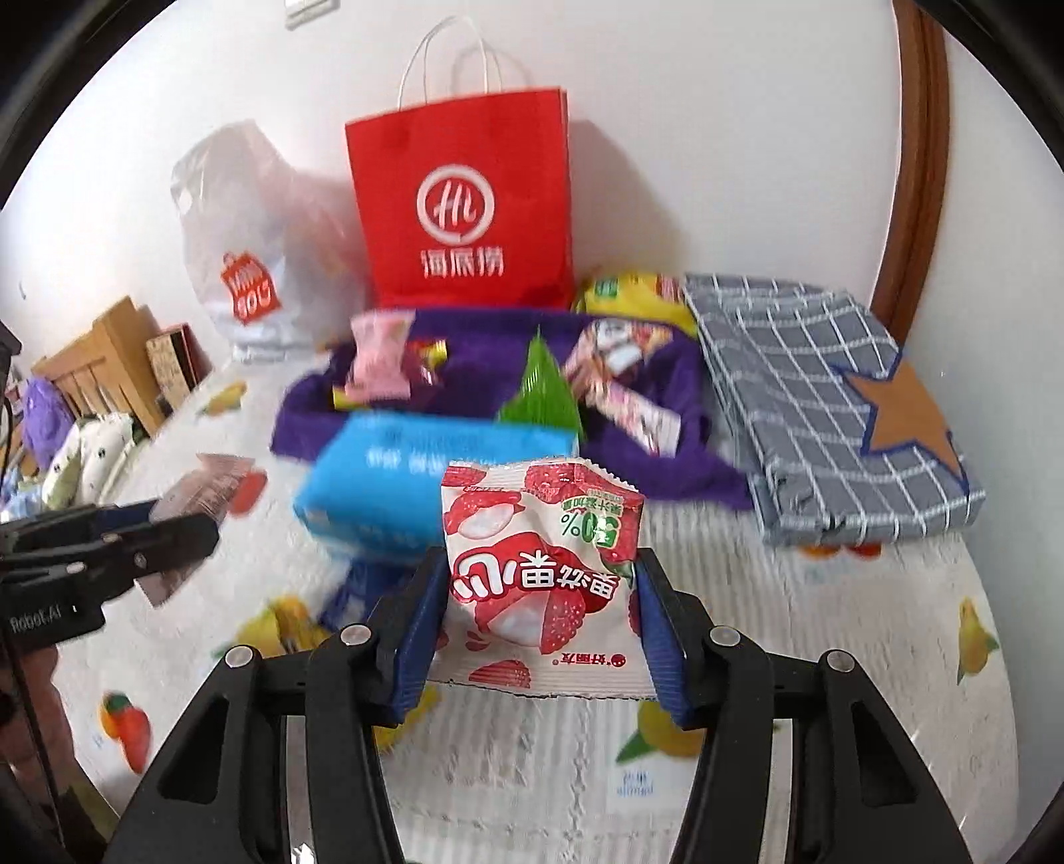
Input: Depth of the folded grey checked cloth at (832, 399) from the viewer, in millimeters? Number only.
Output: 306
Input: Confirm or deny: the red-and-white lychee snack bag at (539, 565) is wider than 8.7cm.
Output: no
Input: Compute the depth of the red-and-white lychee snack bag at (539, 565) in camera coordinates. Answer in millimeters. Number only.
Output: 98
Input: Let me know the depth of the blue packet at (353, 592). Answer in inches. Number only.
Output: 8.0
